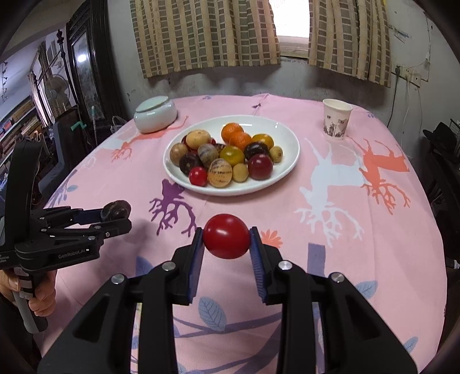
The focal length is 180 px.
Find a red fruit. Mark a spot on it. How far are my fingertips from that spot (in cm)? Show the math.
Where the fingertips would meet: at (229, 236), depth ≈ 12.9 cm
Red fruit: at (226, 236), depth ≈ 10.6 cm
Ahead = object depth - fingertip depth = 10.6 - 12.9 = -2.3 cm
Right of the fingertips ≈ -0.2 cm
Down from the fingertips ≈ -0.7 cm
Total distance = sqrt(ahead^2 + right^2 + down^2) = sqrt((-2.3)^2 + (-0.2)^2 + (-0.7)^2) = 2.4 cm
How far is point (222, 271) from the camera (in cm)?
19.2
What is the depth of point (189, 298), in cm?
6.4
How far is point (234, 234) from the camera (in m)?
0.11
